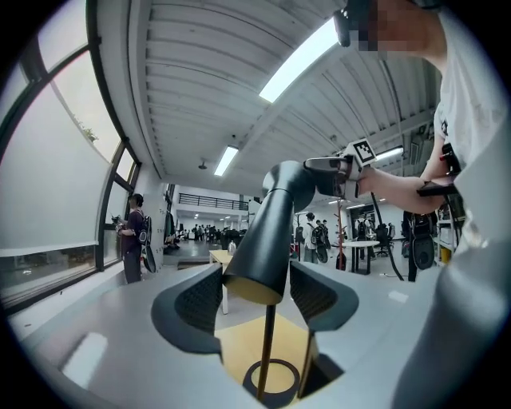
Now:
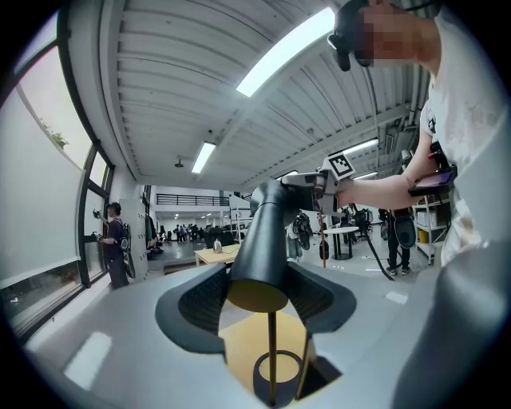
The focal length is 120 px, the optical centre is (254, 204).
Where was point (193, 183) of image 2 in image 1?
[215, 185]
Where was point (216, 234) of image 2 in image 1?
[232, 236]
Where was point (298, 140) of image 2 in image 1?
[321, 148]
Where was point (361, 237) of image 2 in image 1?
[381, 253]
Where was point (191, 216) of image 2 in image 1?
[210, 217]
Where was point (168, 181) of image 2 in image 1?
[191, 182]
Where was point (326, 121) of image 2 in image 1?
[349, 128]
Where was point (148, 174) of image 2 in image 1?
[172, 174]
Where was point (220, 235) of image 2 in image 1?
[236, 238]
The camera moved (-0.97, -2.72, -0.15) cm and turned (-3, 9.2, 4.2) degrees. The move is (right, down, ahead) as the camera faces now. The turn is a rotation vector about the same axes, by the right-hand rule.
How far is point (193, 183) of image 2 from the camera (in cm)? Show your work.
Match in image 1: (215, 185)
Lens distortion: small
With the camera's turn undone = (215, 185) rotated by (3, -9.2, -4.2) degrees = (190, 181)
Disparity in x = 190 - 193 = -3 px, too small to triangulate
Estimated depth: about 390.5 cm
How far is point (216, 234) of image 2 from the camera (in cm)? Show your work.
Match in image 1: (232, 236)
Lens distortion: small
With the camera's turn undone = (232, 236) rotated by (3, -9.2, -4.2) degrees = (214, 233)
Disparity in x = 214 - 216 = -2 px, too small to triangulate
Estimated depth: about 259.5 cm
